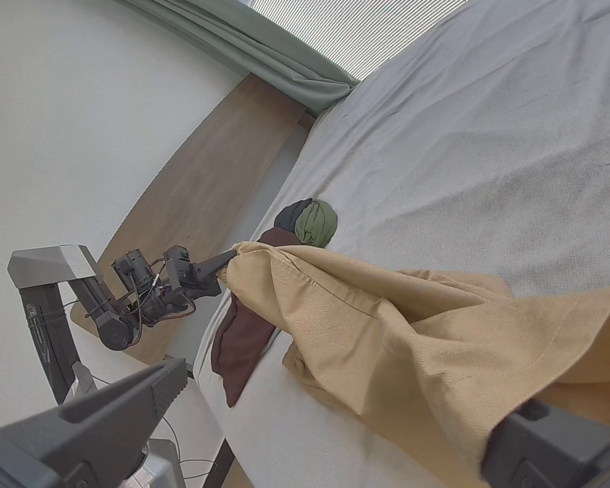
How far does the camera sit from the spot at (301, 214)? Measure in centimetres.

62.4 centimetres

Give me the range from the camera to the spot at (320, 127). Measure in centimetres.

117.6 centimetres

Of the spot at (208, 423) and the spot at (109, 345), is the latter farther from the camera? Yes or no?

no

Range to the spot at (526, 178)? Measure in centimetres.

21.7 centimetres

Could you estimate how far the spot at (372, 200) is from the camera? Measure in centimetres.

46.6 centimetres

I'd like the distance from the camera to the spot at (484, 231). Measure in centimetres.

24.1 centimetres

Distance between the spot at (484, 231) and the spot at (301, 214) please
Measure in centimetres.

43.9 centimetres

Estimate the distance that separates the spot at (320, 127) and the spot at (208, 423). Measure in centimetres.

145.7 centimetres

